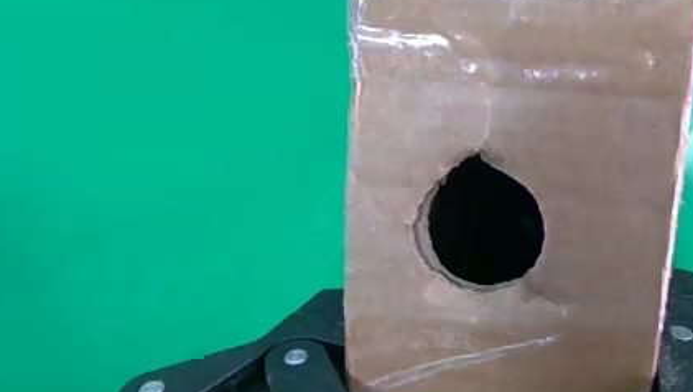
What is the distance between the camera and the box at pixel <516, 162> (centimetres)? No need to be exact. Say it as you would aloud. ten centimetres
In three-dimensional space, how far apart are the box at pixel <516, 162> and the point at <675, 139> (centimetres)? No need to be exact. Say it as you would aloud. two centimetres
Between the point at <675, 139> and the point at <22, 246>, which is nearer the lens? the point at <675, 139>
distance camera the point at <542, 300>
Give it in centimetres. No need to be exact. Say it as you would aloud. ten centimetres
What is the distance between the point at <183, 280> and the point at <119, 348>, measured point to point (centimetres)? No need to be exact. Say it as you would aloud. seven centimetres
